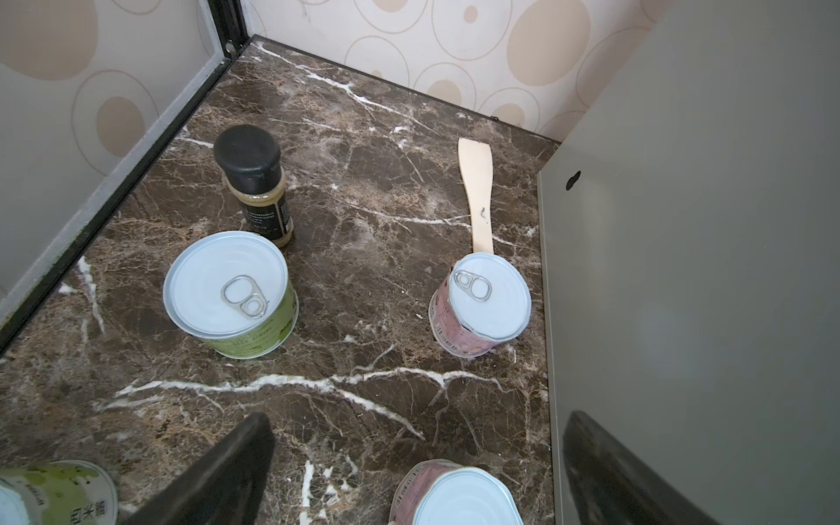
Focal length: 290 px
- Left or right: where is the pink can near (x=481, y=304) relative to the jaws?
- right
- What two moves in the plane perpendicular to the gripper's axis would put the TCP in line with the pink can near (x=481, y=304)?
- 5.7 centimeters right and 5.0 centimeters down
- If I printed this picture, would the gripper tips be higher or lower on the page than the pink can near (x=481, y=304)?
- lower
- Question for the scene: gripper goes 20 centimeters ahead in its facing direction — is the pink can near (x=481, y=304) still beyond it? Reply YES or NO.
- NO
